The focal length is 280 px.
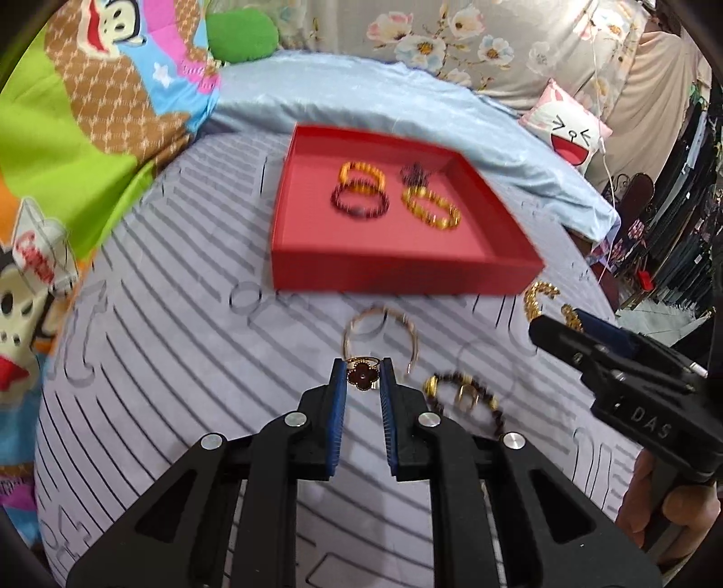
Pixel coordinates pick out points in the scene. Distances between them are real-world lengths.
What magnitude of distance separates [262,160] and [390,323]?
0.28 meters

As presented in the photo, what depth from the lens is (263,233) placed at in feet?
0.81

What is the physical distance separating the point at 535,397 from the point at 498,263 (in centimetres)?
12.3

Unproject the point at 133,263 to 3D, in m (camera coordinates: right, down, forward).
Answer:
(-0.211, -0.028, 0.191)

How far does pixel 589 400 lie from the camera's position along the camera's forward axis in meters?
0.20

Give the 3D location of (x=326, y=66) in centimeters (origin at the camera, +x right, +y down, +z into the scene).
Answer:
(-12.6, -80.1, 73.1)

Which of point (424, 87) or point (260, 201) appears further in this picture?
point (424, 87)

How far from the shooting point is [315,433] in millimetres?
71

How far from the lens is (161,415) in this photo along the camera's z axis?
0.438 ft

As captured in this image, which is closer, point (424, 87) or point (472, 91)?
point (424, 87)

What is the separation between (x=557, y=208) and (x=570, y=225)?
2.47 inches

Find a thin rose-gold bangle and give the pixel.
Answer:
[380,335]

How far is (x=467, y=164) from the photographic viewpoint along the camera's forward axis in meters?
0.34

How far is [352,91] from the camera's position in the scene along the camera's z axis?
0.52 m

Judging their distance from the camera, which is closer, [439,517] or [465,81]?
[439,517]

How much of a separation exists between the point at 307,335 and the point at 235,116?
0.47 metres

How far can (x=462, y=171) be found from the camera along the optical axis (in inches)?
14.00

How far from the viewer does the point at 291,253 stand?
0.574 ft
